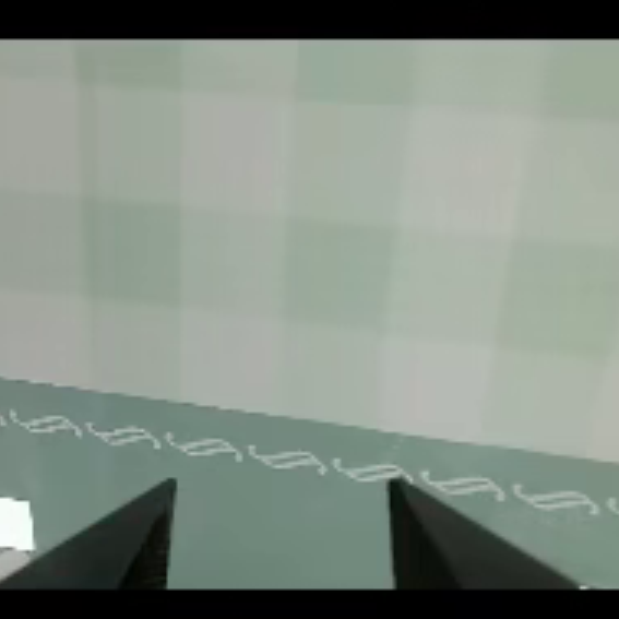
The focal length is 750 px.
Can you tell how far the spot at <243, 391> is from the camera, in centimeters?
Approximately 29.6 centimeters.
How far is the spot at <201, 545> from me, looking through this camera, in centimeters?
It's 32.1 centimeters away.
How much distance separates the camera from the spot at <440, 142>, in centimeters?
Its depth is about 25.6 centimeters.
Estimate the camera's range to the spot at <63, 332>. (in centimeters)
30.0 centimeters or so.
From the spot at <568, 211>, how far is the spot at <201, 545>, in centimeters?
I get 20.1 centimeters.
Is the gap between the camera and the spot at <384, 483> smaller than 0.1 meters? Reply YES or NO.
NO
